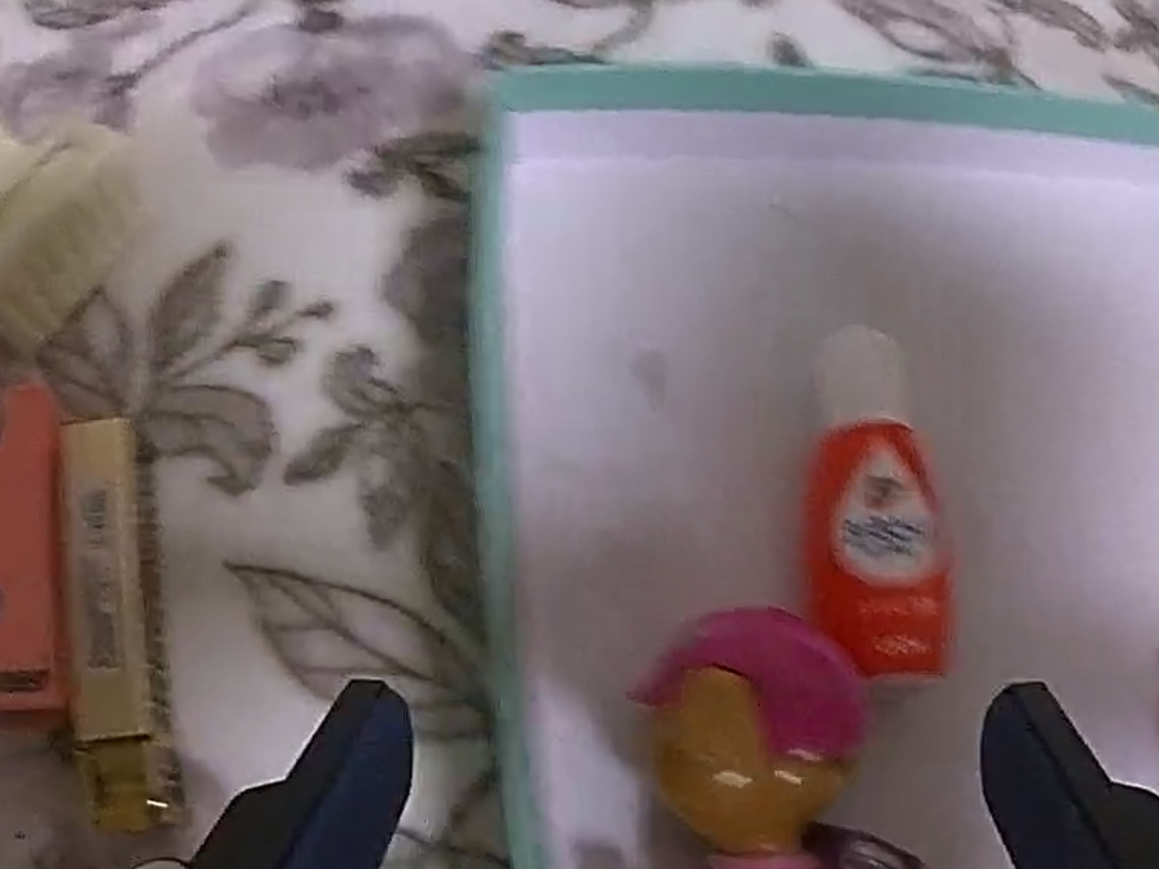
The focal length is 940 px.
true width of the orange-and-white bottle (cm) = 2.6
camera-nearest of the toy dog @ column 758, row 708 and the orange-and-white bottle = toy dog
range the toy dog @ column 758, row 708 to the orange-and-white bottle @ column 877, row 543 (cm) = 4.7
